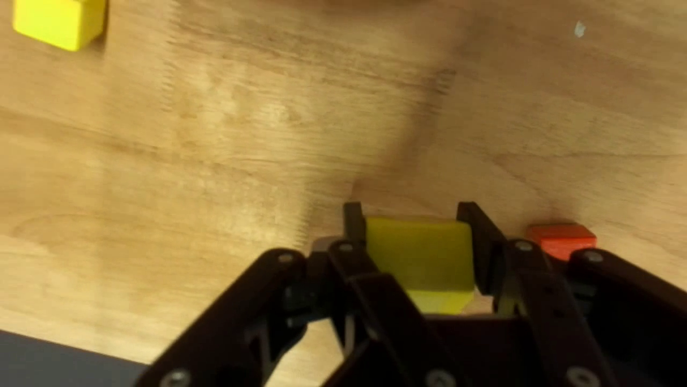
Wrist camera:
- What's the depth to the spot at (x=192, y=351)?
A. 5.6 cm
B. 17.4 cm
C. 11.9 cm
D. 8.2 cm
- D. 8.2 cm
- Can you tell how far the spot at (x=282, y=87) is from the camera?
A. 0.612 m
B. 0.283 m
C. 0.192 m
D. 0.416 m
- C. 0.192 m
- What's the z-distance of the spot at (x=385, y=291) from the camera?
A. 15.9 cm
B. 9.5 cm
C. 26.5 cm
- B. 9.5 cm
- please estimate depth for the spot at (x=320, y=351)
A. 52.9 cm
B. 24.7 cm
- B. 24.7 cm
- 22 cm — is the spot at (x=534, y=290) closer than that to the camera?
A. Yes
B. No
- A. Yes
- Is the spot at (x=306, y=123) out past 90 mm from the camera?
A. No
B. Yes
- B. Yes
